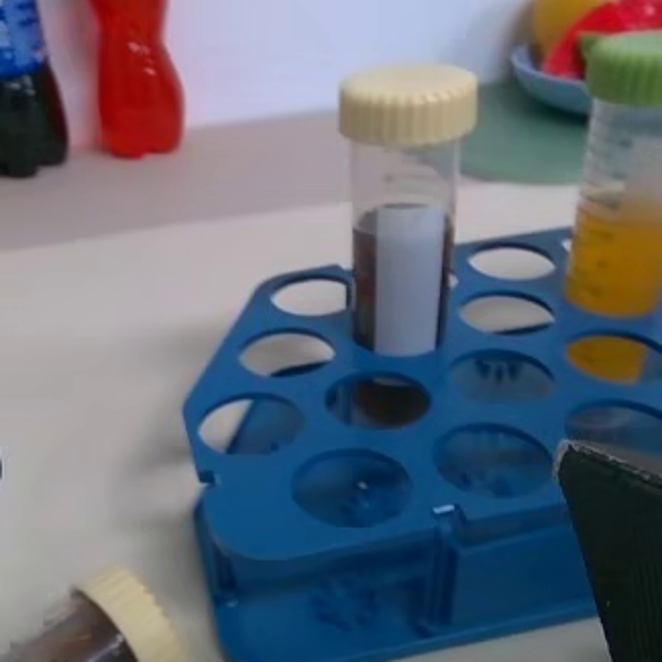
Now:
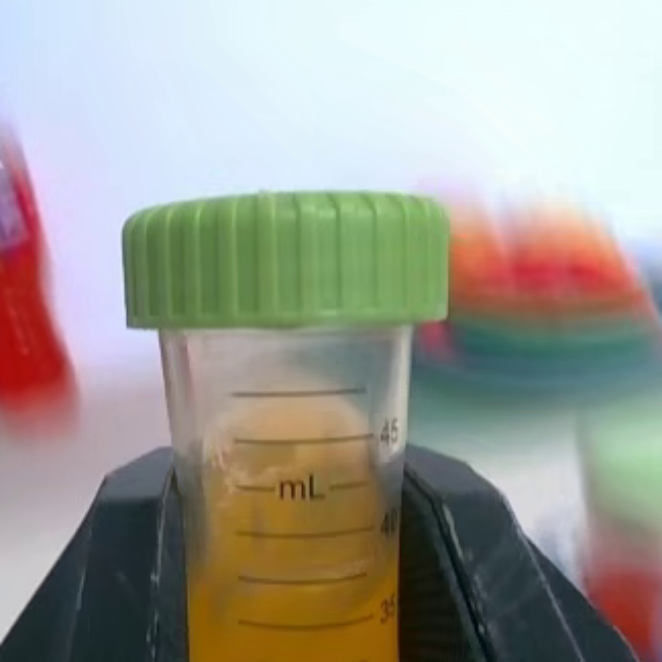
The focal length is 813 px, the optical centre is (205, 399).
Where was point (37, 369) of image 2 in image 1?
[149, 94]
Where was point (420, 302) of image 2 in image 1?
moved
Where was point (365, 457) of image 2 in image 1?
moved
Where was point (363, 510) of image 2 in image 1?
moved
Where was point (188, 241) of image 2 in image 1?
moved
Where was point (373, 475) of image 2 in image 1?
moved
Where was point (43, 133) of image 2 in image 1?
out of view
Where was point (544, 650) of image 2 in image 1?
on the gripper
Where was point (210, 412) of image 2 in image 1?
moved
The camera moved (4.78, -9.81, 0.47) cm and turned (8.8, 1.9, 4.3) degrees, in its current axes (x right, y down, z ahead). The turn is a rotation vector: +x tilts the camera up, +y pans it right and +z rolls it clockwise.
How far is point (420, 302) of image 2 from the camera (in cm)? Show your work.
Same point in image 1: it moved, so can't triangulate
Depth by eye ≈ 7.9 cm
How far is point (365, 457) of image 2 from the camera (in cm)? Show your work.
Same point in image 1: it moved, so can't triangulate
Depth by eye ≈ 8.4 cm
